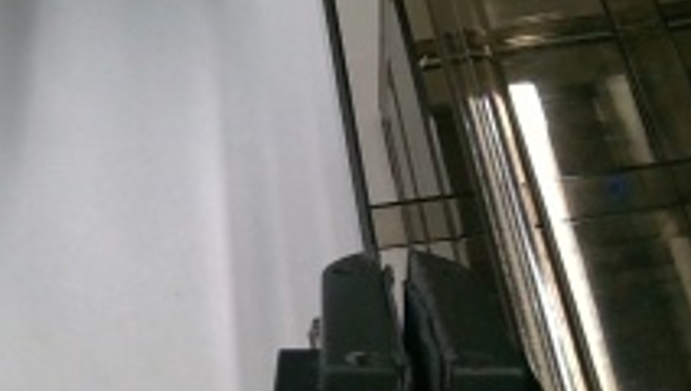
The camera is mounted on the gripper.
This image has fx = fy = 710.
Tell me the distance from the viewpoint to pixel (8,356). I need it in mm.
211
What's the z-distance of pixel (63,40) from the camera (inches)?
10.7
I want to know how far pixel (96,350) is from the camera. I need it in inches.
8.3
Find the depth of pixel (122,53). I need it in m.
0.267
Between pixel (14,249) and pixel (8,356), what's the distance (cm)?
3.7
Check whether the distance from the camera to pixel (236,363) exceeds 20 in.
No
